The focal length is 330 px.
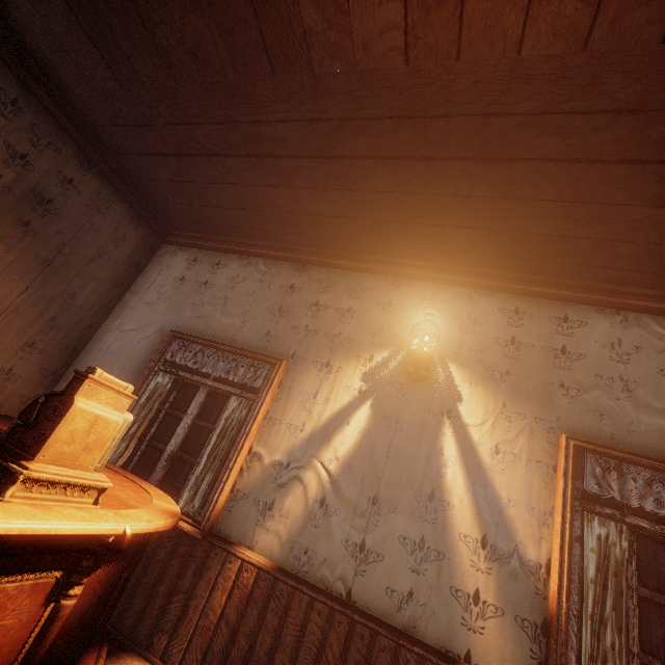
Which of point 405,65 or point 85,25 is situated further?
point 85,25

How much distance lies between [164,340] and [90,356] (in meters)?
1.08

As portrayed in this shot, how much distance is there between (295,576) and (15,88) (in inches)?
196

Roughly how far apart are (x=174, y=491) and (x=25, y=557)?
11.9 ft

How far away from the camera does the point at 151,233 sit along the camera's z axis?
4715 millimetres

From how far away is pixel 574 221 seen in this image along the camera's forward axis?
2.63m

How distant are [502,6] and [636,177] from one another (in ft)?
4.58

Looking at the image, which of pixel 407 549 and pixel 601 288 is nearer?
pixel 407 549

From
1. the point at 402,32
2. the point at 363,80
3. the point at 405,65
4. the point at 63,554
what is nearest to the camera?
the point at 63,554

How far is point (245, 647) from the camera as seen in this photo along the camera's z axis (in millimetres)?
2309

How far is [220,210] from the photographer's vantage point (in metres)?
4.10

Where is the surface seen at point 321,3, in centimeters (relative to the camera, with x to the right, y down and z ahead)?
(-7, -199, 202)

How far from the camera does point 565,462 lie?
7.91 feet

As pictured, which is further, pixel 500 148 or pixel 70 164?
pixel 70 164

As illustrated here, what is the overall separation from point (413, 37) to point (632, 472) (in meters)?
3.23

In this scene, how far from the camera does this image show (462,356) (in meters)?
3.07

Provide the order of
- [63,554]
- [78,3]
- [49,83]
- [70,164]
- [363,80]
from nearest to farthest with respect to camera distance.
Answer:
[63,554] < [363,80] < [78,3] < [49,83] < [70,164]

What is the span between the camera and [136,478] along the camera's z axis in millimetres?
2982

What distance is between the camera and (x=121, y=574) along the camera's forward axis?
6.14 ft

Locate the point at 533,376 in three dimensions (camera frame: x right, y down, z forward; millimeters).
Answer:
(1721, 378, 2846)

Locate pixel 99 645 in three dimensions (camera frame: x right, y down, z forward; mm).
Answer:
(-1488, 1998, 2121)

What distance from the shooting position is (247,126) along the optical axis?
2936 millimetres

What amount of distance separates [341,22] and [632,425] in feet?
11.4
